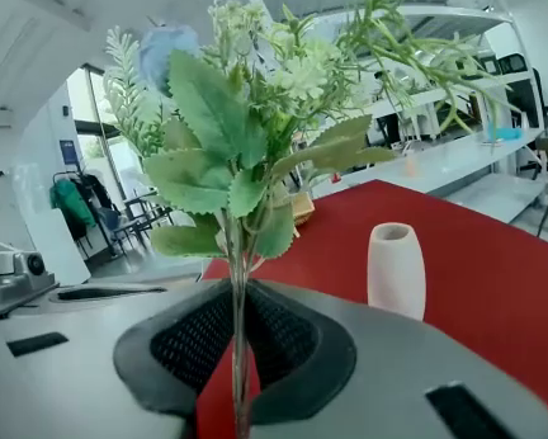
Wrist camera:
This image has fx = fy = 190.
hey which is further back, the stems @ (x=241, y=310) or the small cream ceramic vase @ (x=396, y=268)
The more distant is the small cream ceramic vase.
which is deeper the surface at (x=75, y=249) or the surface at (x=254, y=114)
The surface at (x=75, y=249) is the farther one.
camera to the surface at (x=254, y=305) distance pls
About 0.10 metres.
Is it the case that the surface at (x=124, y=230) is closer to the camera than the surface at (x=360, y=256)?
no
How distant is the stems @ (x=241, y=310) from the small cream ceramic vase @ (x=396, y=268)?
Around 0.13 metres.
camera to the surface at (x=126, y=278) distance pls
Roughly 1.74 metres from the viewpoint.
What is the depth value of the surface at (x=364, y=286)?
0.28 metres or so.
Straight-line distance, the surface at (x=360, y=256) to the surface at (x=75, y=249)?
About 2.94 metres apart.
